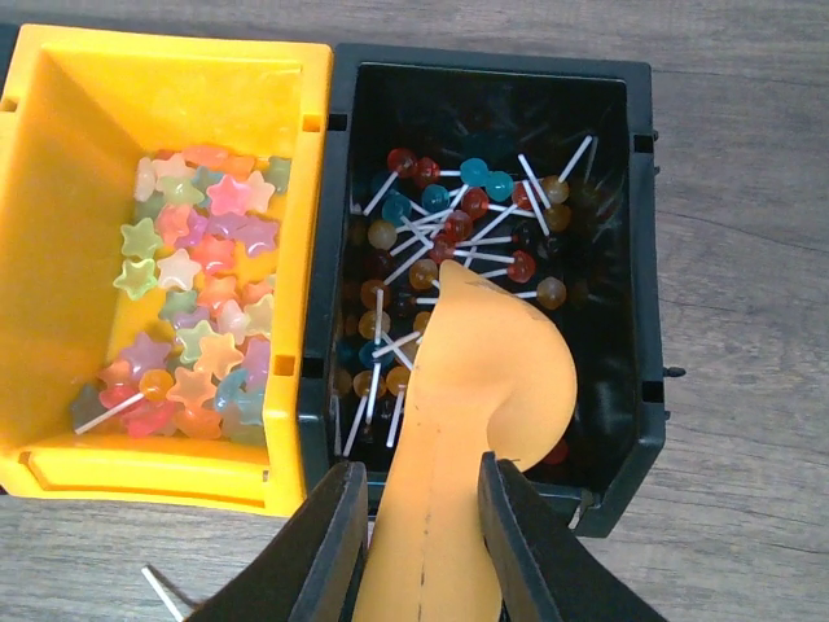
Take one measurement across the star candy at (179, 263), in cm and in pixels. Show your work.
True size ≈ 1.8 cm
Endpoints: (179, 249), (179, 288)
Size in pixels = 288 - 249 = 39 px
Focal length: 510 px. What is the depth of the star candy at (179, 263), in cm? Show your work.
Depth = focal length * true size / size in pixels = 510 * 1.8 / 39 = 23.5 cm
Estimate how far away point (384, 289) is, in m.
0.23
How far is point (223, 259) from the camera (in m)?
0.23
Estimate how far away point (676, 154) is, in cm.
26.8
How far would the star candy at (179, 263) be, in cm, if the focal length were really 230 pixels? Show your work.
Depth = focal length * true size / size in pixels = 230 * 1.8 / 39 = 10.6 cm
